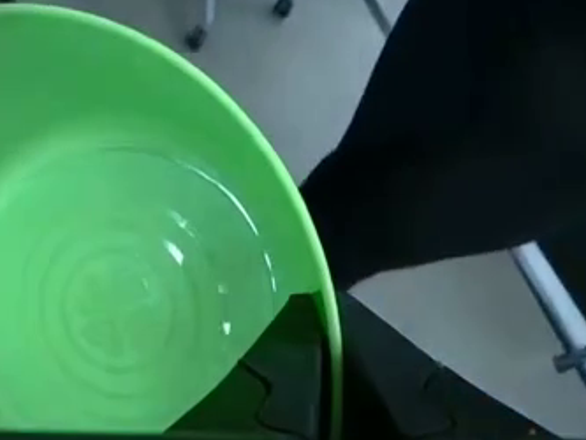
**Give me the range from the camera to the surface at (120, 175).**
0.14 m.

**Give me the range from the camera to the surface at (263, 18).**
1.87 m.

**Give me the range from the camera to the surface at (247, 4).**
1.86 m.

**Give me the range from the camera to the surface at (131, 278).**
0.15 m.

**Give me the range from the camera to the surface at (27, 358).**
0.15 m.

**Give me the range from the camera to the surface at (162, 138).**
0.14 m.

